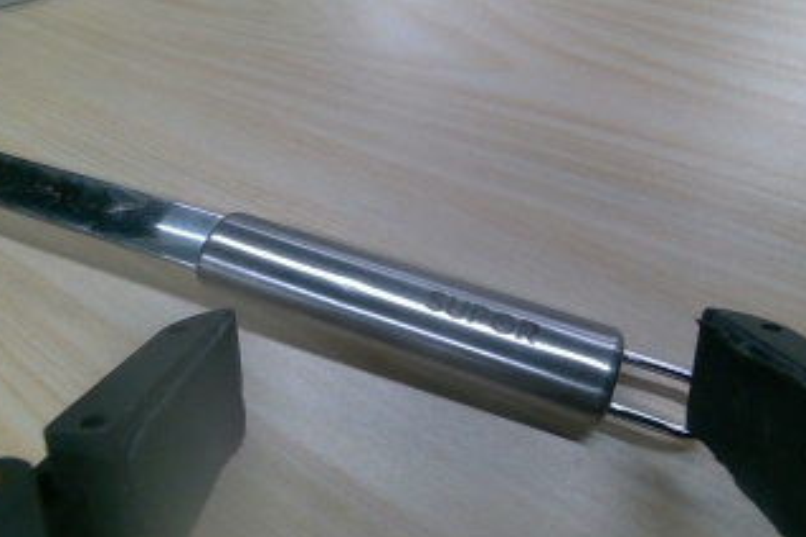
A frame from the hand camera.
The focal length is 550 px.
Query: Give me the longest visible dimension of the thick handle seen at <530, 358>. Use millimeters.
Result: 104
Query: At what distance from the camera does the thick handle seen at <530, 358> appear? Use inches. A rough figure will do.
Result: 5
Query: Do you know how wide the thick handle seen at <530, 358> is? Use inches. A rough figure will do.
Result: 1
